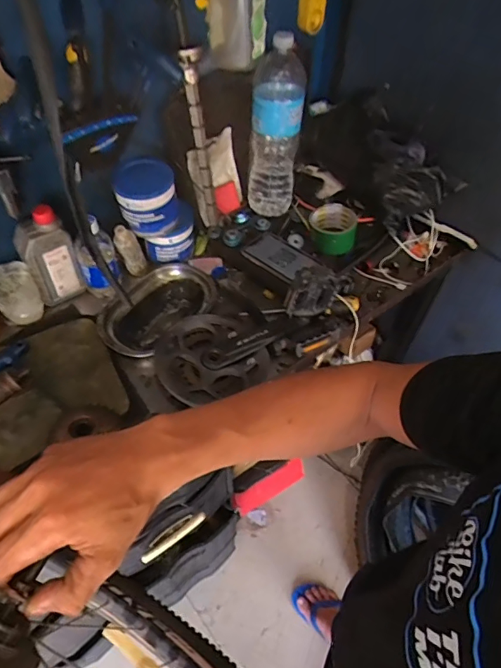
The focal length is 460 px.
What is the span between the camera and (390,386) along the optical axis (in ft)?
1.30

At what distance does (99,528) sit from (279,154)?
779 millimetres

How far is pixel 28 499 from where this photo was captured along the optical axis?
0.996 feet

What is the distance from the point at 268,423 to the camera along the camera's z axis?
1.294 feet

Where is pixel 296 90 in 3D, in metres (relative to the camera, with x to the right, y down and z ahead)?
(0.078, -0.415, 0.788)

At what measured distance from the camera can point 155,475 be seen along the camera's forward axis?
341 millimetres

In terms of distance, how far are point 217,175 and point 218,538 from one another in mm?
839

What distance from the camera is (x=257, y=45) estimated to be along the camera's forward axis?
512mm

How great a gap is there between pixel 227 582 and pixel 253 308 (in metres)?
0.92

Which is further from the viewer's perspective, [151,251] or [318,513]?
[318,513]

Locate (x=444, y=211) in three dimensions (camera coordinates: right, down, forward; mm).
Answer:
(393, -248, 936)

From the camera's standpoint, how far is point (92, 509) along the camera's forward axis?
1.008ft

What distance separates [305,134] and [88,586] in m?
0.87

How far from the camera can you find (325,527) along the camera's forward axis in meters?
1.46

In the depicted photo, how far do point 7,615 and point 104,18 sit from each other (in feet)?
2.07

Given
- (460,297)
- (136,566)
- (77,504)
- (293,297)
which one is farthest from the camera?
(460,297)

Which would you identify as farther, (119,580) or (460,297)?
(460,297)

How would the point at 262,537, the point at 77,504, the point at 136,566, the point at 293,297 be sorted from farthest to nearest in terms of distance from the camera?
the point at 262,537
the point at 136,566
the point at 293,297
the point at 77,504

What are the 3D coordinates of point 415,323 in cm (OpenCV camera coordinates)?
(42.8, -2.7, 119.6)

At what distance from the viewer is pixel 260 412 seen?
1.302ft

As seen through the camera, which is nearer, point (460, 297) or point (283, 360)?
point (283, 360)

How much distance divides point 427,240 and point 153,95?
0.62m

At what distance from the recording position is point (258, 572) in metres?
1.36
